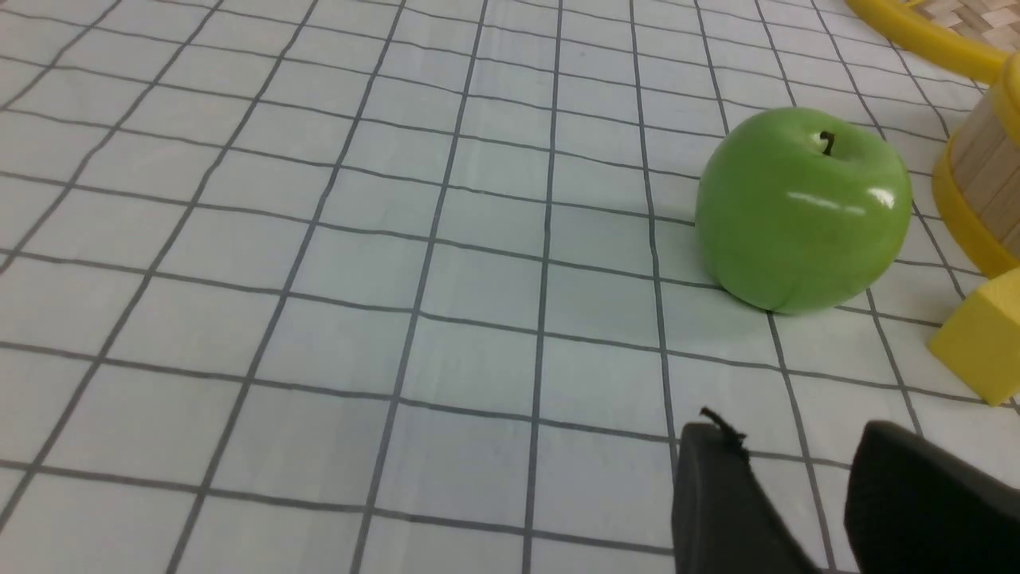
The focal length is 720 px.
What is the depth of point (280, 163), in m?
0.32
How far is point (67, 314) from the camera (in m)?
0.25
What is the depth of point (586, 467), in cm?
23.5
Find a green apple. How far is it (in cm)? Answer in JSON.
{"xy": [802, 216], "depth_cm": 26.1}
